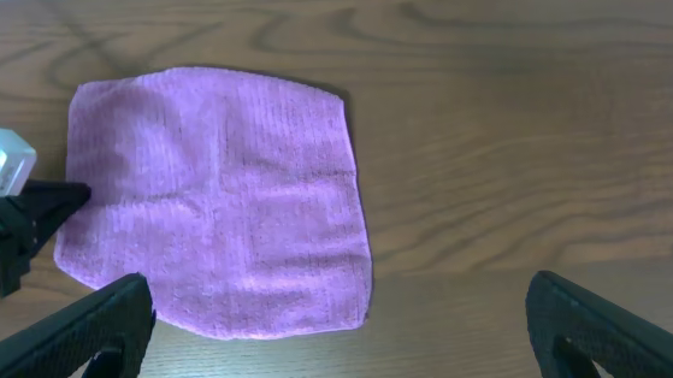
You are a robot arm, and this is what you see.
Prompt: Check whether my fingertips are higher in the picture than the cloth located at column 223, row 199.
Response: No.

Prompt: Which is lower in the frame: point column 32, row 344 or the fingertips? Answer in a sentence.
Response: Point column 32, row 344 is lower in the frame.

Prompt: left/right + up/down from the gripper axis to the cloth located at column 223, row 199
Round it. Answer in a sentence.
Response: The in-plane displacement from the gripper axis to the cloth located at column 223, row 199 amounts to 11 cm left and 13 cm down.

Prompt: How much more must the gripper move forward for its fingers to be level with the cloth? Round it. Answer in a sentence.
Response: Moving straight along its axis, the tool tip reaches the level of the cloth after 27 cm.

